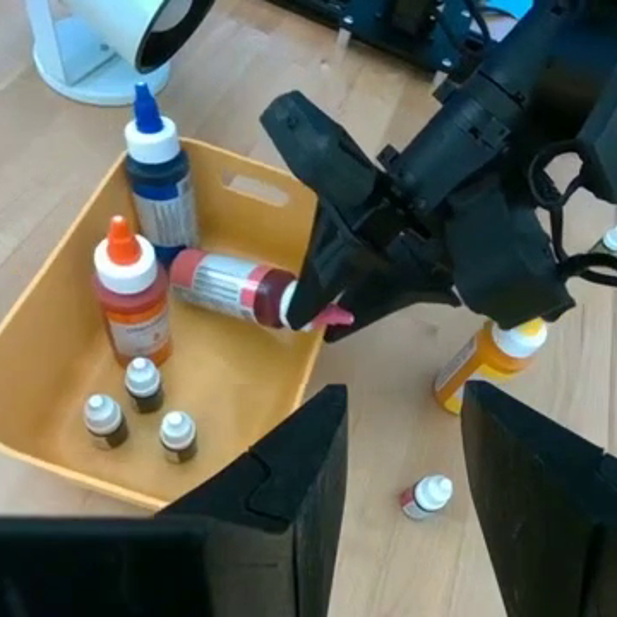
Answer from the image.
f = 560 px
What width must the gripper clear to close on the orange-capped bottle near (131,280)? 3.3 centimeters.
Taking depth into account, what's the distance between the blue-capped bottle near (158,163) and the orange-capped bottle near (131,280)? 6.7 centimeters.
Please tell me the depth of the orange tray as seen from the camera. 35.0 centimeters.
